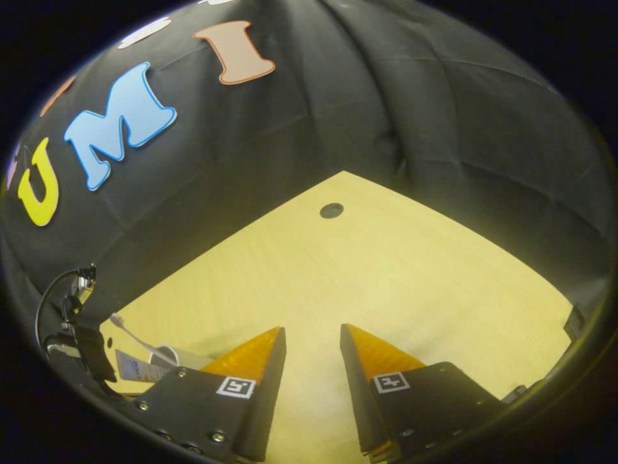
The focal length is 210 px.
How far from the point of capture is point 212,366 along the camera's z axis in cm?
7.8

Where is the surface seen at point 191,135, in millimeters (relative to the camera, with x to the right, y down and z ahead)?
(-277, -276, 407)

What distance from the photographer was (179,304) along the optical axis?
0.44 meters

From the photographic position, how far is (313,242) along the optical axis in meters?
0.44

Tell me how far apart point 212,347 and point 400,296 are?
0.35m

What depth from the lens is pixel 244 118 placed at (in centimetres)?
45.9

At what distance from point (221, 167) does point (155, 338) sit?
1.767 ft

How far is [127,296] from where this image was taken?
21.85 inches

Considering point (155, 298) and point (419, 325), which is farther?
point (155, 298)

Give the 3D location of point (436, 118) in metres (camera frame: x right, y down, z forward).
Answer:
(0.357, -0.371, 0.436)

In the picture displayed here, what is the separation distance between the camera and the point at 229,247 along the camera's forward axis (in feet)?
1.80

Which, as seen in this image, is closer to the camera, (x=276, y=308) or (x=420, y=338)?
(x=420, y=338)

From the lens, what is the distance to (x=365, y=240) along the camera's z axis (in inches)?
15.50

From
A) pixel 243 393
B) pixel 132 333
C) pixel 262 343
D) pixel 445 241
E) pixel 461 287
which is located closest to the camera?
pixel 243 393

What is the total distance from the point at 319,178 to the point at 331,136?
0.515 feet

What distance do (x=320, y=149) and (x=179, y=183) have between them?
0.42 m

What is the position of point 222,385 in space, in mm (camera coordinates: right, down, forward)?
(-35, 70, 59)

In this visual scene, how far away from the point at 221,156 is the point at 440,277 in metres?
0.56

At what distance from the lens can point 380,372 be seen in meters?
0.07

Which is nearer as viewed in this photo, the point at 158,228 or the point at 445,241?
the point at 445,241

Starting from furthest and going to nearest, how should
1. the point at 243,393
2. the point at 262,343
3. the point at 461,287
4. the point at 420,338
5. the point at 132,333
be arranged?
the point at 132,333, the point at 461,287, the point at 420,338, the point at 262,343, the point at 243,393

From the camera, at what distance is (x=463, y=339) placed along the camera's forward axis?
0.18 m

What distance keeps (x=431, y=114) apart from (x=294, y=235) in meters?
0.55
